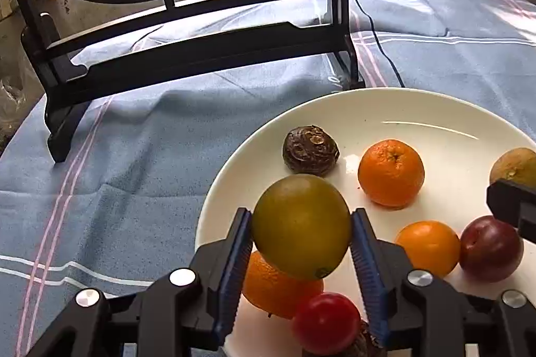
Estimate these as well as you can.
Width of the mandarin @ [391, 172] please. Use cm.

Close to 4.4 centimeters.

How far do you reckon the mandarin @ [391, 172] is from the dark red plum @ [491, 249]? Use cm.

I'd say 7.9 centimeters.

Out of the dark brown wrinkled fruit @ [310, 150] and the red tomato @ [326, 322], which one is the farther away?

I think the dark brown wrinkled fruit.

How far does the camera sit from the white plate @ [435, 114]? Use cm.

25.5 centimeters, roughly.

